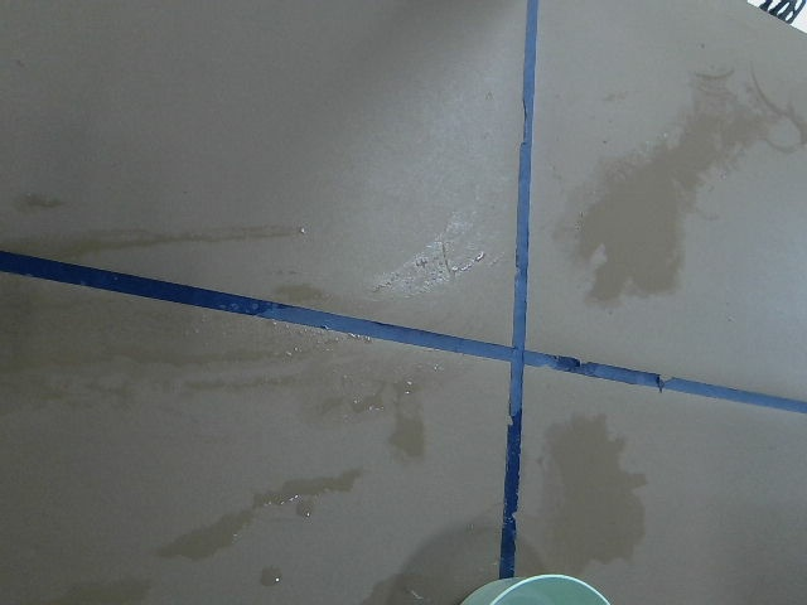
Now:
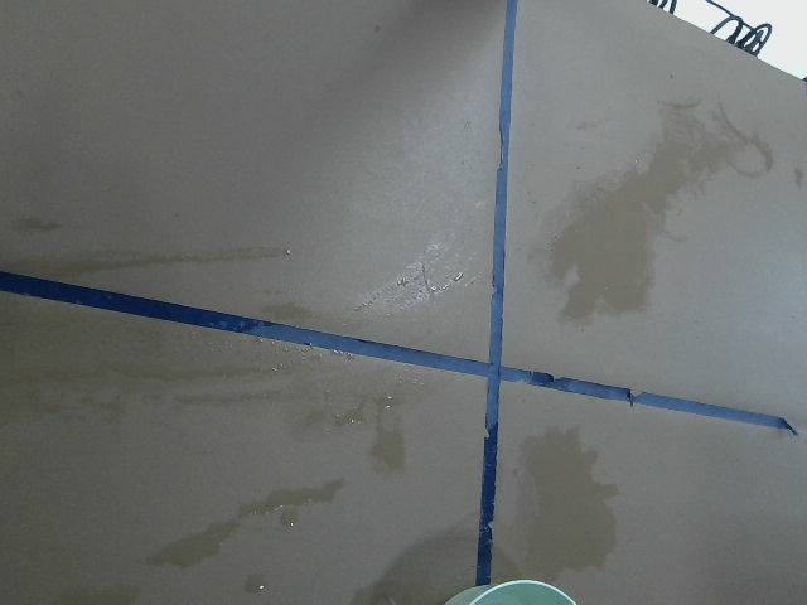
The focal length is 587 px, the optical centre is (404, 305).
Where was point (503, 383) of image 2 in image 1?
[527, 368]
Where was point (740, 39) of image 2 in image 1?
[773, 7]
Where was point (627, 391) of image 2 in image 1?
[656, 376]
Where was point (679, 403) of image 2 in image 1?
[709, 389]
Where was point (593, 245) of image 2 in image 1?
[621, 223]
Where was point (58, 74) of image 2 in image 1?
[59, 43]
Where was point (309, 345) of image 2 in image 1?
[325, 329]
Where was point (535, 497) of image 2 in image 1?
[560, 486]
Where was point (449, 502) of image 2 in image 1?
[471, 492]
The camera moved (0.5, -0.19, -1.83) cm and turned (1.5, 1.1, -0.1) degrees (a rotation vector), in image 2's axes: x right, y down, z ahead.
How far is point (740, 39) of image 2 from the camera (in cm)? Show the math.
Same point in image 1: (773, 7)
Lens distortion: small
Corrected for the turn = (773, 7) rotated by (-1.5, -1.1, 0.1) degrees = (753, 30)
Disparity in x = 753 - 740 = 13 px
Pixels from centre = 753 - 404 = 349 px
Depth = (focal length × move right - pixels from centre × move ahead) / disparity = (587 × 0.5 - 349 × (-1.83)) / 13 = (293.5 - (-638.67)) / 13 = 932.17 / 13 = 71.7 cm
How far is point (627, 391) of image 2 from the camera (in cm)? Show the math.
Same point in image 1: (656, 376)
Lens distortion: small
Corrected for the turn = (656, 376) rotated by (-1.5, -1.1, 0.1) degrees = (643, 391)
Disparity in x = 643 - 627 = 16 px
Pixels from centre = 643 - 404 = 239 px
Depth = (focal length × move right - pixels from centre × move ahead) / disparity = (587 × 0.5 - 239 × (-1.83)) / 16 = (293.5 - (-437.37)) / 16 = 730.87 / 16 = 45.7 cm
